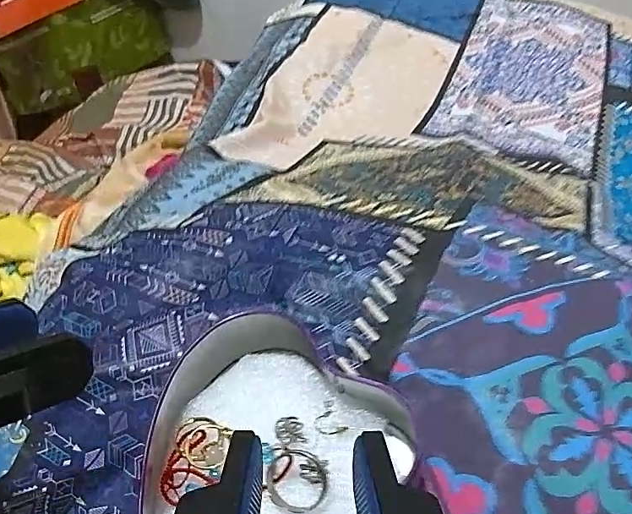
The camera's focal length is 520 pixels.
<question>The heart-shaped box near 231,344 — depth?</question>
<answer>8.2 inches</answer>
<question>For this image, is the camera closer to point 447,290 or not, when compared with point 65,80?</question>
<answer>Yep</answer>
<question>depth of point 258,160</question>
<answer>17.2 inches</answer>
